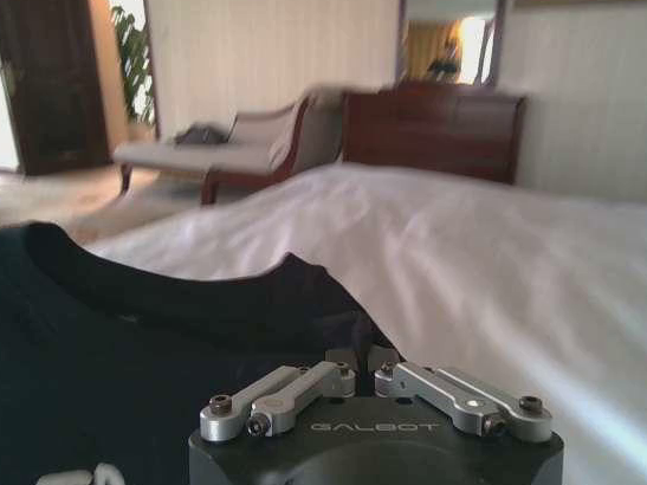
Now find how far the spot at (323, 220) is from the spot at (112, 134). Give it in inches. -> Just about 185.7 inches.
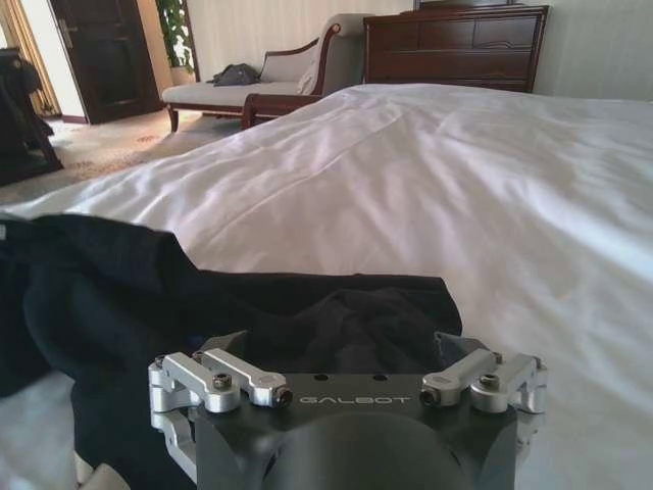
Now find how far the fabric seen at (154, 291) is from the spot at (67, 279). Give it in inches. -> Just about 2.7 inches.
